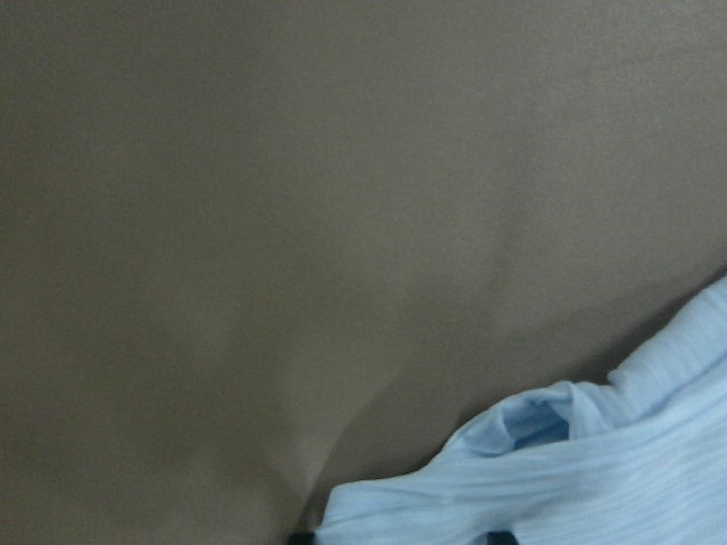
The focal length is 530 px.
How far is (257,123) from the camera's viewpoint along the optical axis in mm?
149

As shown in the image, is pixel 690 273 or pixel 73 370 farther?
pixel 690 273

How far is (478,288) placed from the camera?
6.27 inches

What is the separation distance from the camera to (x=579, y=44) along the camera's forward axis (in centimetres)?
16.2

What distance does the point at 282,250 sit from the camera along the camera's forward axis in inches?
5.93

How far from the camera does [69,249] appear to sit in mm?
142

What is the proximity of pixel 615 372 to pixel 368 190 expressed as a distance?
0.091 metres

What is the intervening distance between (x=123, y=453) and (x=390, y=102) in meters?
0.124

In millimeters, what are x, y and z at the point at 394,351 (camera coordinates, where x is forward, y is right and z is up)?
(156, 9, -22)

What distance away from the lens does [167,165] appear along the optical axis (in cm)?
14.6

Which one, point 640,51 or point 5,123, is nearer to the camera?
point 5,123

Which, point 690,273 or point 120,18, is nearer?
point 120,18

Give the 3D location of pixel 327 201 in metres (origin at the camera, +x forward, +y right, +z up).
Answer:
(0.152, -0.010, 0.021)

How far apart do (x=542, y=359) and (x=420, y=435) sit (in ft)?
0.145

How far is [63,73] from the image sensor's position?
0.463 feet

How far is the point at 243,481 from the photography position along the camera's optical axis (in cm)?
15.0

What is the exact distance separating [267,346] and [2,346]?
0.228 feet

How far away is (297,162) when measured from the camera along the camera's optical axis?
0.494 ft

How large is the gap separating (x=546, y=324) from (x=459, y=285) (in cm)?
3.0

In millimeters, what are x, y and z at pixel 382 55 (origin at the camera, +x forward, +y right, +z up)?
(154, 5, 64)

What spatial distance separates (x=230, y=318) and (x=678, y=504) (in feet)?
0.476
